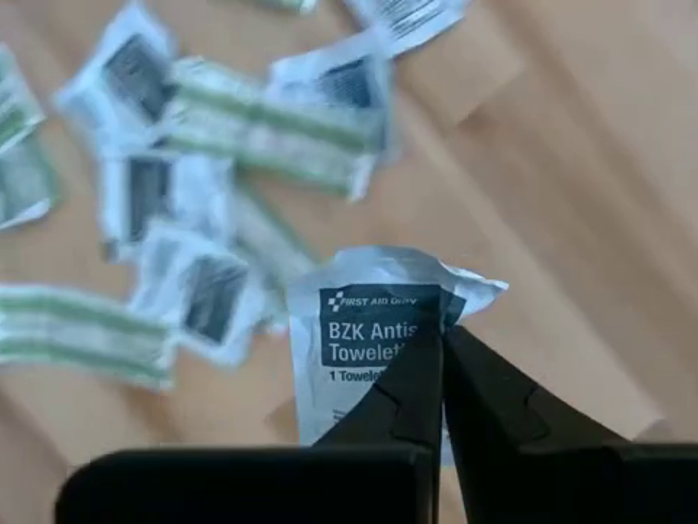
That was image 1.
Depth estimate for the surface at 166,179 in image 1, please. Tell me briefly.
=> Roughly 0.203 m from the viewpoint.
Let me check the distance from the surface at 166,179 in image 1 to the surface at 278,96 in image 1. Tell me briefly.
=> Somewhere around 0.058 m.
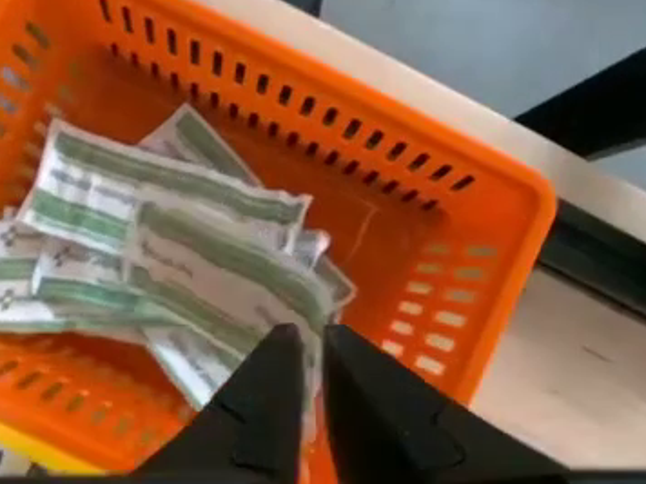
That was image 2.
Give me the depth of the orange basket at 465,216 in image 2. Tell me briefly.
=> Somewhere near 0.180 m.
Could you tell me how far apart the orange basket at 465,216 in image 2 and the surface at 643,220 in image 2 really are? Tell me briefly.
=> Straight line: 0.077 m.
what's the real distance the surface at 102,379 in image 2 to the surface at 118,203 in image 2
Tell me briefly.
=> Estimated: 0.054 m.
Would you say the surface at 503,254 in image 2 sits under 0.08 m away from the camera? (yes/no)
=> No
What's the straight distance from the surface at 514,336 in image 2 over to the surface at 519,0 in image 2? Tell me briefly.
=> Around 1.086 m, point to point.
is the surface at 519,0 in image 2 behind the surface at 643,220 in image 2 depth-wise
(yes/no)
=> Yes
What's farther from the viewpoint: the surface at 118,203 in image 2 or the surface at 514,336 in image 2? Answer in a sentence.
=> That would be the surface at 514,336 in image 2.
